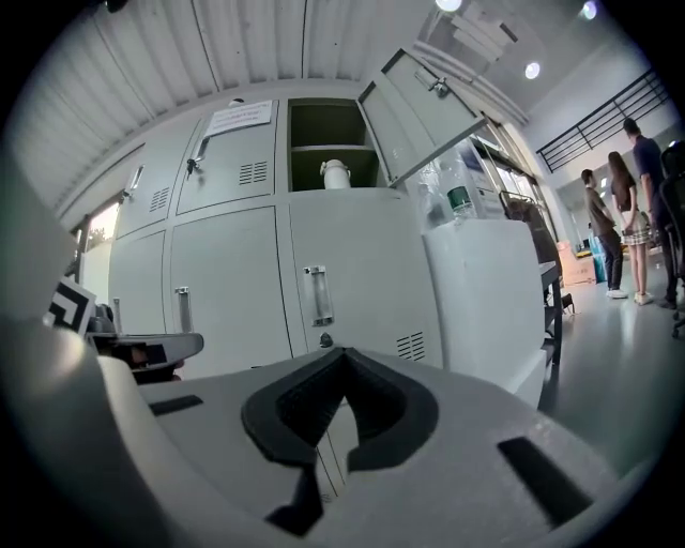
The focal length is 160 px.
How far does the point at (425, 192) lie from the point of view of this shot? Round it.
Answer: The point at (425, 192) appears at a camera distance of 42 centimeters.
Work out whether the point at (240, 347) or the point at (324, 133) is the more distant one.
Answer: Between the point at (324, 133) and the point at (240, 347), the one that lies farther from the camera is the point at (324, 133).
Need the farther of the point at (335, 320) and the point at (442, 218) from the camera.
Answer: Comparing the point at (442, 218) and the point at (335, 320), the more distant object is the point at (442, 218).
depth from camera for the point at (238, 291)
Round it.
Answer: The point at (238, 291) lies at roughly 28 centimeters from the camera.
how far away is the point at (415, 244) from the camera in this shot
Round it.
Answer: The point at (415, 244) sits 35 centimeters from the camera.
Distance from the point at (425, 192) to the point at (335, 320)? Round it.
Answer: Measured point to point, the point at (335, 320) and the point at (425, 192) are 43 centimeters apart.
